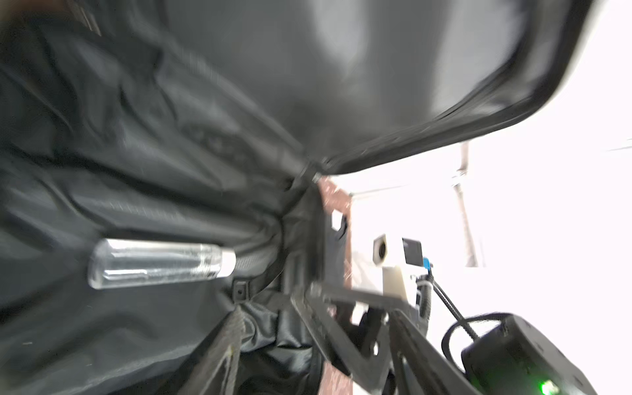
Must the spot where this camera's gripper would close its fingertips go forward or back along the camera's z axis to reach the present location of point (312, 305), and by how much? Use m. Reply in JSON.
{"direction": "forward", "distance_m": 0.086}

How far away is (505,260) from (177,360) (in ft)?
2.490

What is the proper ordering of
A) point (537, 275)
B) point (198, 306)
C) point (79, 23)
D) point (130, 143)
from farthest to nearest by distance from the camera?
point (537, 275), point (198, 306), point (130, 143), point (79, 23)

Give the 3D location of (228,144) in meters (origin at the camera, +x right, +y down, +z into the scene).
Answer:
(-0.107, -0.061, 0.273)

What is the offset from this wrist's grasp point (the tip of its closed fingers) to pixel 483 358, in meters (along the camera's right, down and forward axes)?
(0.146, 0.080, 0.097)

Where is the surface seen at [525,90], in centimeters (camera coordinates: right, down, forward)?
(23.6, -11.1, 24.8)

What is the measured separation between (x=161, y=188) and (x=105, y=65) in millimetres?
128

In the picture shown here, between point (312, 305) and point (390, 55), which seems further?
point (390, 55)

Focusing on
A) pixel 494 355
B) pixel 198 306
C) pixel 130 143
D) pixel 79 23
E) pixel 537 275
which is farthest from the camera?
pixel 537 275

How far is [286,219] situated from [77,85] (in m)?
0.294

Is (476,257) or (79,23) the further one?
(476,257)

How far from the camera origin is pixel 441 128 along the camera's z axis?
30.6 centimetres

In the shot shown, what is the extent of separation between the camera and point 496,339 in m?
0.192

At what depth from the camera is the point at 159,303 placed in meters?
0.245

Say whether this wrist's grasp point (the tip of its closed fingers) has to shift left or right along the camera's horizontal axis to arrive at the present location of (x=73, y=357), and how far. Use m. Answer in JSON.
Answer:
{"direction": "left", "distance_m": 0.192}

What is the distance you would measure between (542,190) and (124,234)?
0.899 m

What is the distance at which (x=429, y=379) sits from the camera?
6.1cm

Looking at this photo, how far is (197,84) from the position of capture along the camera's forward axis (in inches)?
8.90

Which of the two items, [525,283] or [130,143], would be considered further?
[525,283]

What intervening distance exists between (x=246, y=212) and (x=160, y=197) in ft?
0.427

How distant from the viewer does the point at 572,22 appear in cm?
17.6

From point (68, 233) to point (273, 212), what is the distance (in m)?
0.251

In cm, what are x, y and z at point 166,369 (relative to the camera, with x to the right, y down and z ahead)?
(-15.7, 17.0, 23.3)

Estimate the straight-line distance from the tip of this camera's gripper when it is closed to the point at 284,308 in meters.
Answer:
0.290

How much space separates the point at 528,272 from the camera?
1.879ft

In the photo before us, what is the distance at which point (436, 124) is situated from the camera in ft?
0.986

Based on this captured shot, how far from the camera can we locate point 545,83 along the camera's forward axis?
22.8cm
